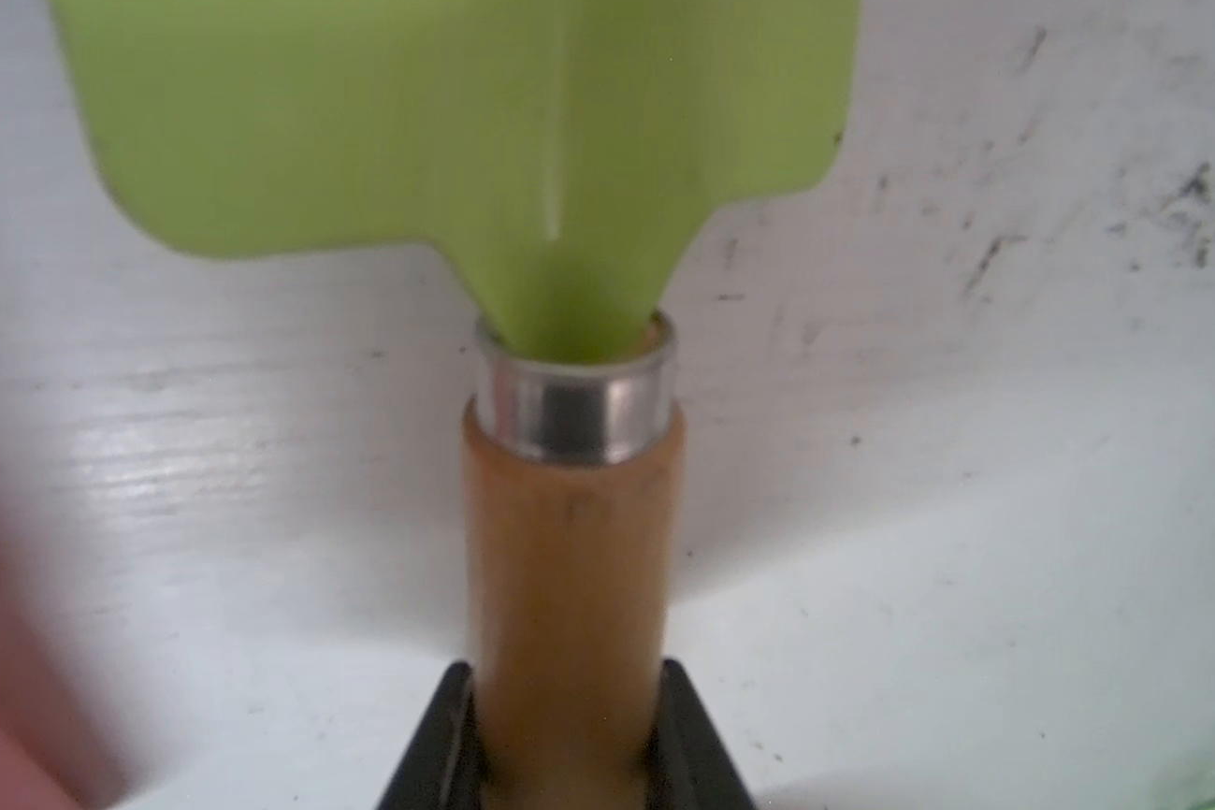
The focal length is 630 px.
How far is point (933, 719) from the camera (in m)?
0.136
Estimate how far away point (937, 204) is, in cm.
8.7
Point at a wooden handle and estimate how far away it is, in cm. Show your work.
Position in the image: (569, 808)
Endpoints: (475, 651), (660, 654)
Apparent span = √((660 - 475)² + (654 - 651)²) = 185 px
Physical span ≈ 2.1 cm
Distance from the camera = focal length × physical span / apparent span = 630 × 2.1 / 185 = 7.2 cm
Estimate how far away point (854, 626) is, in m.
0.118
